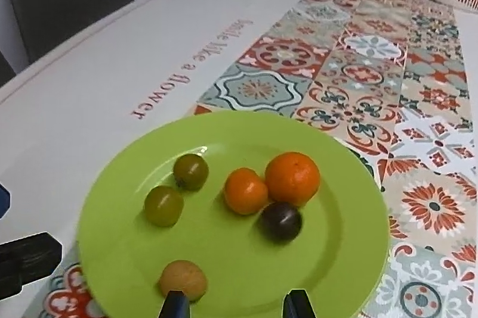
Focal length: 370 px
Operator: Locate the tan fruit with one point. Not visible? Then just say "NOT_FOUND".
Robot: (181, 280)
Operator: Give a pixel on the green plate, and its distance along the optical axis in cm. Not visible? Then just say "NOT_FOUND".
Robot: (135, 257), 24.5 cm
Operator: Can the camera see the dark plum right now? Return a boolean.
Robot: true
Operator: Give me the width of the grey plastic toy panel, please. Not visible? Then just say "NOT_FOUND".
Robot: NOT_FOUND
